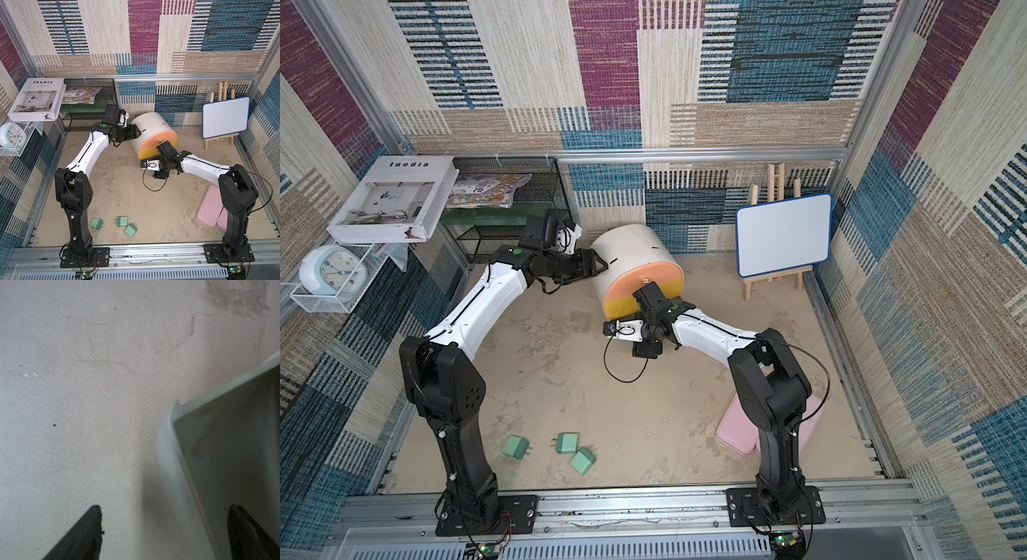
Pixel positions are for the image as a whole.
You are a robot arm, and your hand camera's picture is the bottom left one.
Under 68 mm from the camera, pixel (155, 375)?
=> nope
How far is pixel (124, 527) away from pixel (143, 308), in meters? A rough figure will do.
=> 0.17 m or so.
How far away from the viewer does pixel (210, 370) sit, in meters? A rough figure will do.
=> Roughly 0.17 m from the viewpoint.
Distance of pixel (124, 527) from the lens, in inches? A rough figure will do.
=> I'd say 6 in.
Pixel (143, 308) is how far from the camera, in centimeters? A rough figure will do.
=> Estimated at 16 cm.
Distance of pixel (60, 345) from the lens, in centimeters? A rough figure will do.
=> That's 15 cm.
